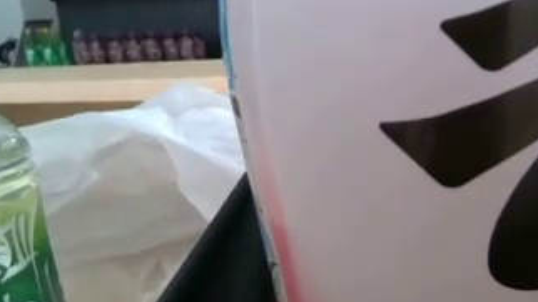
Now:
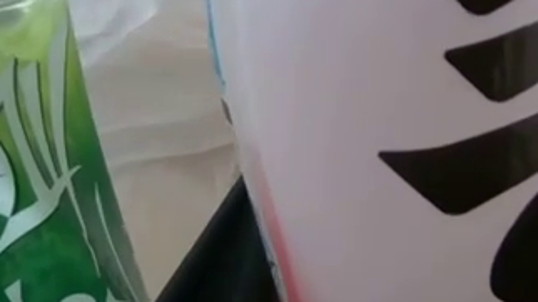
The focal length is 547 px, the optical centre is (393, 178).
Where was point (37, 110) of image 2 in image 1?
[23, 231]
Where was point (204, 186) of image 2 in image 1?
[133, 279]
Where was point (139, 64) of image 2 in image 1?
[94, 205]
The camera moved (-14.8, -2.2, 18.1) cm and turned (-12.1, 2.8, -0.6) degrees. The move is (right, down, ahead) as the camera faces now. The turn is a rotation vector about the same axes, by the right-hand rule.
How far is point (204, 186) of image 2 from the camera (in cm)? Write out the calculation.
Match in image 1: (133, 279)
Lens distortion: small
With the camera's turn undone = (133, 279) rotated by (12.1, -2.8, 0.6) degrees = (103, 160)
Disparity in x = 103 − 204 = -101 px
Pixels from centre = 103 − 393 = -290 px
Depth = (focal length × move right − pixels from centre × move ahead) ÷ disparity = (547 × (-14.8) − (-290) × 18.1) ÷ (-101) = (-8095.6 − (-5249)) ÷ (-101) = -2846.6 ÷ (-101) = 28.2 cm
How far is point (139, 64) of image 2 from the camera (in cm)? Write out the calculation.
Match in image 1: (94, 205)
Lens distortion: small
With the camera's turn undone = (94, 205) rotated by (12.1, -2.8, 0.6) degrees = (54, 84)
Disparity in x = 54 − 139 = -85 px
Pixels from centre = 54 − 393 = -339 px
Depth = (focal length × move right − pixels from centre × move ahead) ÷ disparity = (547 × (-14.8) − (-339) × 18.1) ÷ (-85) = (-8095.6 − (-6135.9)) ÷ (-85) = -1959.7 ÷ (-85) = 23.1 cm
